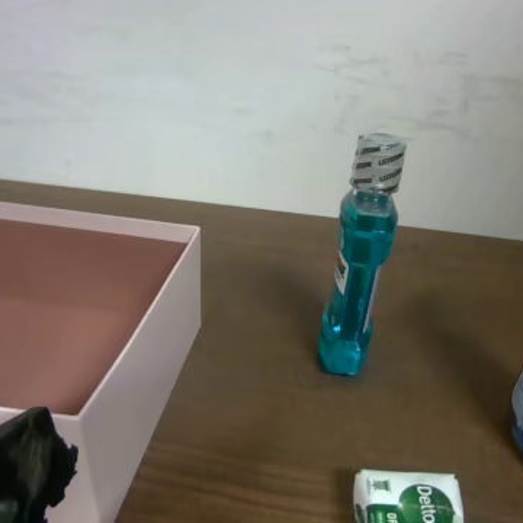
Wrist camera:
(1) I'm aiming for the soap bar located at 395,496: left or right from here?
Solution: Right, no doubt.
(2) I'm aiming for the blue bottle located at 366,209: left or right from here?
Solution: Right, no doubt.
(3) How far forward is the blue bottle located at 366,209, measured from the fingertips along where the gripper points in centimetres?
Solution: Around 21.4 centimeters forward.
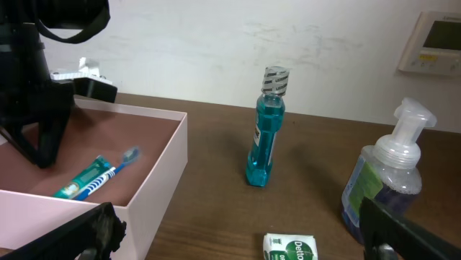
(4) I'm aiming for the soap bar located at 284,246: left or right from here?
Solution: Right, no doubt.
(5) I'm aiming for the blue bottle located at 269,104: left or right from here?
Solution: Right, no doubt.
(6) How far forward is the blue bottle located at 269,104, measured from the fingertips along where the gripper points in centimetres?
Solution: Around 21.4 centimeters forward.
